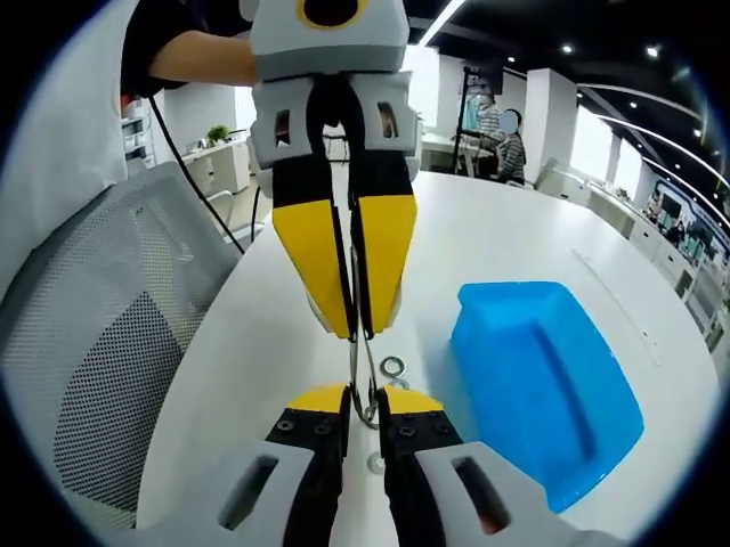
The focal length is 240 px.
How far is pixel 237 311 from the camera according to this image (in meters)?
0.207

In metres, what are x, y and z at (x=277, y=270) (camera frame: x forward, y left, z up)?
(0.260, 0.100, 0.009)

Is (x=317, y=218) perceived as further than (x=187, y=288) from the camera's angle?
No

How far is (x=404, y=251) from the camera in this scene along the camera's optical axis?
0.079 m

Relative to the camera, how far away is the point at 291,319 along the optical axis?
0.204 metres

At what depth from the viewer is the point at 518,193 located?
0.632m

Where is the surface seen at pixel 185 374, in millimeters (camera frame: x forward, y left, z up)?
(145, 148, -79)

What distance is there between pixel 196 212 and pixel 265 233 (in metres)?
0.121

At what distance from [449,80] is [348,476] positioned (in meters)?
4.843

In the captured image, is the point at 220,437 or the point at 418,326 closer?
the point at 220,437

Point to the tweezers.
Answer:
[355,362]

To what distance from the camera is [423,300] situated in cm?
23.1

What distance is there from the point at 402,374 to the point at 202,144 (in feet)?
13.775

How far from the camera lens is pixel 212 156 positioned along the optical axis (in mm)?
2508

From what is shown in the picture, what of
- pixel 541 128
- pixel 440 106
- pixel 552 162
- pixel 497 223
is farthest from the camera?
pixel 440 106

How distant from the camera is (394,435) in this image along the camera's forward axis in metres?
0.066

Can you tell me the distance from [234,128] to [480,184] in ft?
16.011

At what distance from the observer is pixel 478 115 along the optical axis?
142.3 centimetres
